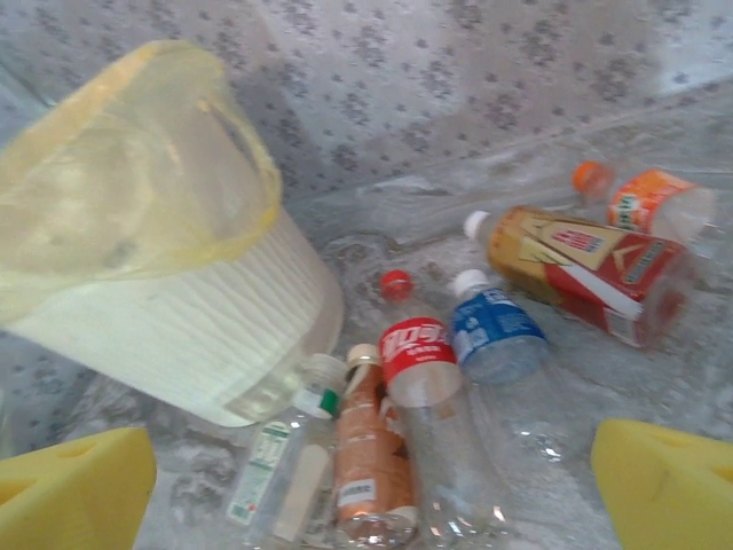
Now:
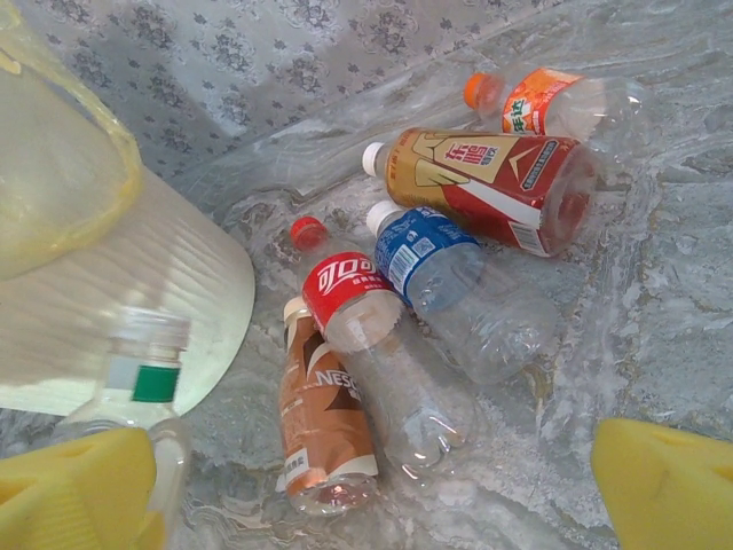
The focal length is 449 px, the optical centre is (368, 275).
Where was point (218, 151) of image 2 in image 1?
[320, 190]
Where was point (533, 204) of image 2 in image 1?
[633, 296]
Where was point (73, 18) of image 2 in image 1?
[232, 65]
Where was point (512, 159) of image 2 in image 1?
[617, 252]
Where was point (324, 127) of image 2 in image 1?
[427, 185]
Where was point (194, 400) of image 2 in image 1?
[272, 413]
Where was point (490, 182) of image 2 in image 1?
[593, 269]
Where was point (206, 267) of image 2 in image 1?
[309, 295]
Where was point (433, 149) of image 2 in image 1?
[539, 228]
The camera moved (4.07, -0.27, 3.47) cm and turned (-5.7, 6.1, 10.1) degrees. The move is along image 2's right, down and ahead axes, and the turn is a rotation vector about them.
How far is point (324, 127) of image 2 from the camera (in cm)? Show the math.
Same point in image 1: (427, 185)
Lens distortion: small
Corrected for the turn = (427, 185) rotated by (5.7, -6.1, -10.1) degrees = (359, 133)
Shift in x = 359 − 324 = 35 px
Pixels from centre = 359 − 368 = -9 px
Depth = (focal length × move right − pixels from centre × move ahead) ÷ shift = (449 × 4.07 − (-9) × 3.47) ÷ 35 = (1827.43 − (-31.23)) ÷ 35 = 1858.66 ÷ 35 = 53.1 cm
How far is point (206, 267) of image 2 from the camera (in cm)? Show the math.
Same point in image 1: (309, 295)
Lens distortion: small
Corrected for the turn = (309, 295) rotated by (5.7, -6.1, -10.1) degrees = (260, 265)
Shift in x = 260 − 206 = 54 px
Pixels from centre = 260 − 368 = -108 px
Depth = (focal length × move right − pixels from centre × move ahead) ÷ shift = (449 × 4.07 − (-108) × 3.47) ÷ 54 = (1827.43 − (-374.76)) ÷ 54 = 2202.19 ÷ 54 = 40.8 cm
